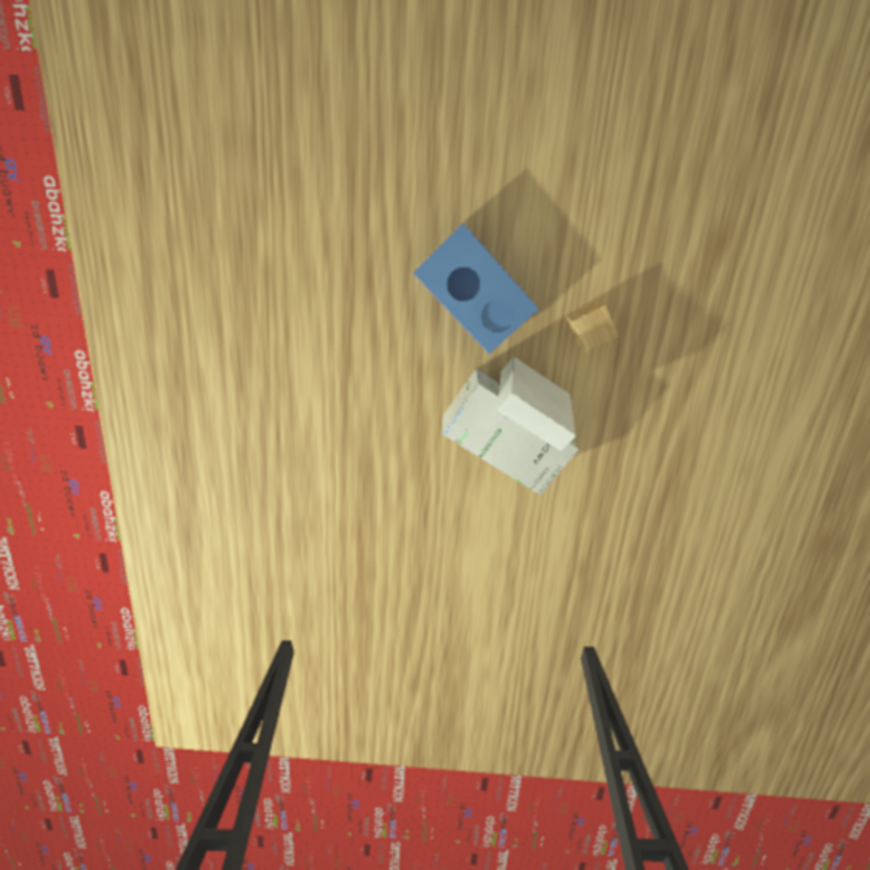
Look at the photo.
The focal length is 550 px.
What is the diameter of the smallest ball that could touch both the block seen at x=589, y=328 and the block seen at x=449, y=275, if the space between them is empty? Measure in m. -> 0.03 metres
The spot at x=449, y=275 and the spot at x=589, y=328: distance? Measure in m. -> 0.12 metres
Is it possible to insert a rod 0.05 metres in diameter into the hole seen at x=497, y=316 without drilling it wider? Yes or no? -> no
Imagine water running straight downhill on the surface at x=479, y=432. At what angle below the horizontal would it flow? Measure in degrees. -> 0 deg
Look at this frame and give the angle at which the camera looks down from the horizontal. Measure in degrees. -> 68 deg
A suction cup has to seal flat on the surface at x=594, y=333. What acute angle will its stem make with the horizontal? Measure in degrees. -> 90 deg
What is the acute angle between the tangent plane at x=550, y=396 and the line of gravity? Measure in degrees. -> 11 deg
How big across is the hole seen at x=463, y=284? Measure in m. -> 0.03 metres
